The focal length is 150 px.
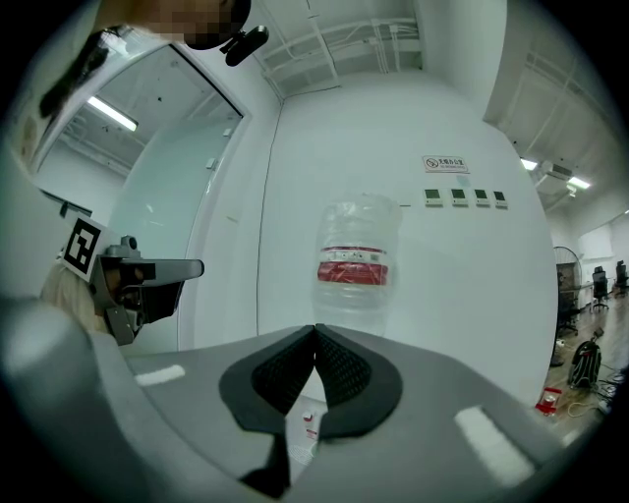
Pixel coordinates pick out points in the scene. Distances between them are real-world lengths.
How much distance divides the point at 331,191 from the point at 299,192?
202 millimetres

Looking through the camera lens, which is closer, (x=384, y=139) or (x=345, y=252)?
(x=345, y=252)

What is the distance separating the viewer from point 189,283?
66.4 centimetres

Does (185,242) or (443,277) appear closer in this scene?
(443,277)

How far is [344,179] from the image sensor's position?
774 millimetres

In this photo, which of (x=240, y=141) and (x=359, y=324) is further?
(x=240, y=141)

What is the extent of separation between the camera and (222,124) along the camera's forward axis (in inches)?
35.70

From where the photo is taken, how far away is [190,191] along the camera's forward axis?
748mm

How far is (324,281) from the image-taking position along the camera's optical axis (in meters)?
0.427

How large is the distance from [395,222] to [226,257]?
37.84 inches

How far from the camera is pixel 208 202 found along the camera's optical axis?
30.80 inches

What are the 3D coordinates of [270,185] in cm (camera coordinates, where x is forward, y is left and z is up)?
(96.5, 30.2, 44.8)

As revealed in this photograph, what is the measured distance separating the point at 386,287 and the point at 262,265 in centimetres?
65.7

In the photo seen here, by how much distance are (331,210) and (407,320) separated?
52.9cm

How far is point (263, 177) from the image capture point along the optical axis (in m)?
1.014

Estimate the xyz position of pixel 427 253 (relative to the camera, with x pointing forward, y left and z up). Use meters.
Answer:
(0.548, -0.484, -0.020)

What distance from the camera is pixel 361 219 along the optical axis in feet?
1.410
